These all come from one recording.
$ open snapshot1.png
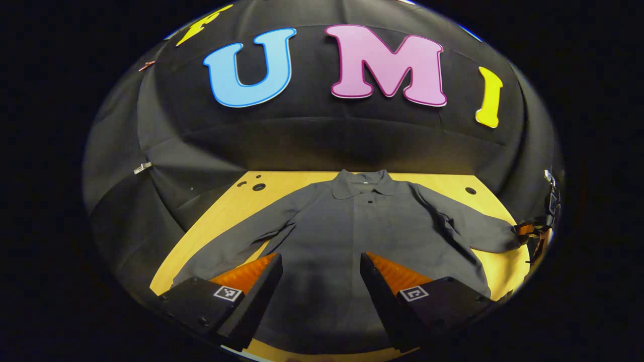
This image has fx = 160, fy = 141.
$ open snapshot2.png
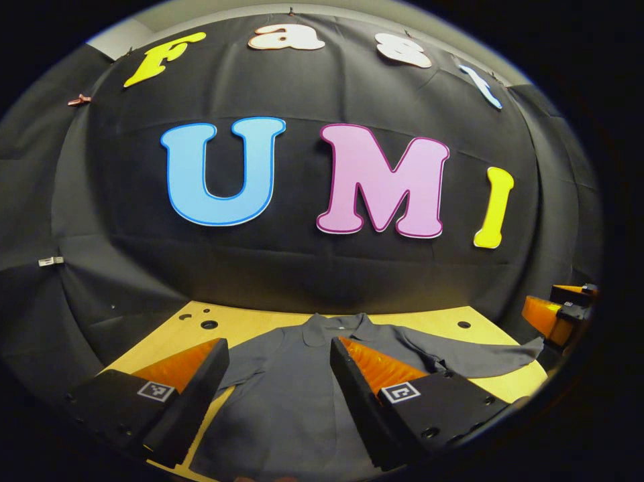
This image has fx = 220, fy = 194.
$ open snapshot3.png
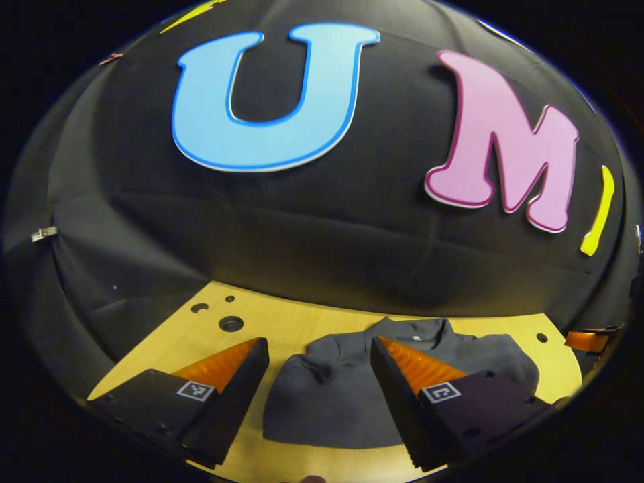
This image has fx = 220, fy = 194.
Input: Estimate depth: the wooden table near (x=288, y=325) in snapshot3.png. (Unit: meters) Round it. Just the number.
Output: 0.41
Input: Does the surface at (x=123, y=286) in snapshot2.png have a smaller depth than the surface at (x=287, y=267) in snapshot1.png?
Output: no
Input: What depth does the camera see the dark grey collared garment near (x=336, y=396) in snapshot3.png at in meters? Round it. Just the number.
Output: 0.24
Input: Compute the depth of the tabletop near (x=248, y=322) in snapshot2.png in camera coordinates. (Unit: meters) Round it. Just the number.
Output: 0.56
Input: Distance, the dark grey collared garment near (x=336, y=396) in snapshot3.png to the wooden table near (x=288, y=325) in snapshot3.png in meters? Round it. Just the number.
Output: 0.20
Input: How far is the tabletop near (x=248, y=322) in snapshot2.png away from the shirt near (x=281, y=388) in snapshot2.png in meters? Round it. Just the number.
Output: 0.29
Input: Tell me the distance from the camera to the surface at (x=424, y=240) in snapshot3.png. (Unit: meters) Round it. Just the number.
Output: 0.31
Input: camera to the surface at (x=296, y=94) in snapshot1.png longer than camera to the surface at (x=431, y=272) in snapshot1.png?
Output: yes
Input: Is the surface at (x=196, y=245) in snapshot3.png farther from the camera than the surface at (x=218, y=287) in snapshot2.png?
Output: no
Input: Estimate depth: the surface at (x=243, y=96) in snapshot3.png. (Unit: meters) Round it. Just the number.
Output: 0.23
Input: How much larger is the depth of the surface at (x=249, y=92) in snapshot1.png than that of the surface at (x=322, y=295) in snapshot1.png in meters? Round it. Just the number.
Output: 0.16
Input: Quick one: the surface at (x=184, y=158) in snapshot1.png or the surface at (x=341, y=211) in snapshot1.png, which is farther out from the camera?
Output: surface at (x=184, y=158) in snapshot1.png
